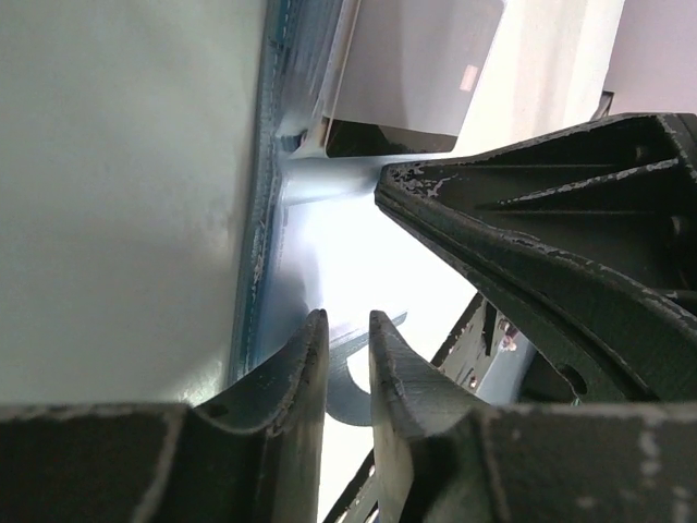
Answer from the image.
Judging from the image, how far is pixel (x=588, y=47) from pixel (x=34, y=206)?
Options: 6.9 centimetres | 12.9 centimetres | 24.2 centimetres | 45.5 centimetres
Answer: 45.5 centimetres
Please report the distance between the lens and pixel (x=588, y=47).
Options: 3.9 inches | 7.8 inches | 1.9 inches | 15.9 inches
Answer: 15.9 inches
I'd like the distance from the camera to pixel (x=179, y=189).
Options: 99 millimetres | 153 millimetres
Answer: 99 millimetres
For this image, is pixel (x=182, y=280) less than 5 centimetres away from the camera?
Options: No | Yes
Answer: No
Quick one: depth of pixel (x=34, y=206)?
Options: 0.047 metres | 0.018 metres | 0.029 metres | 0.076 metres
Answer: 0.076 metres
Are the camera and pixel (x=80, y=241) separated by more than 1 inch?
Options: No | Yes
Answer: Yes
